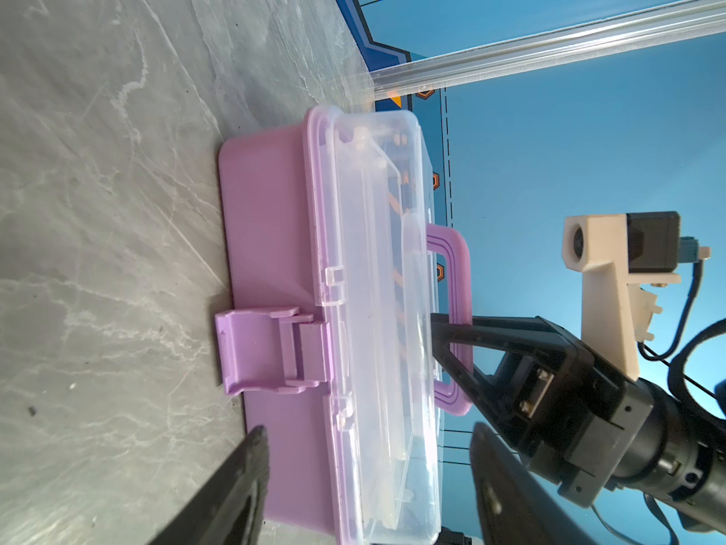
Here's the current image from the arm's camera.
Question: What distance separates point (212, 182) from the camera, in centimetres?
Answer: 19.0

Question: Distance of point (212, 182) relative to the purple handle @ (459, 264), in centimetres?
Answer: 16.2

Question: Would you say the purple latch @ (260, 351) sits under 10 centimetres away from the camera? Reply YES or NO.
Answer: NO

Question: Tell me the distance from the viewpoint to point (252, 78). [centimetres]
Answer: 23.7

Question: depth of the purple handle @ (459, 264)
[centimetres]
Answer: 19.5

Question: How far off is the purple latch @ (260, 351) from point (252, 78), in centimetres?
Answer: 19.3

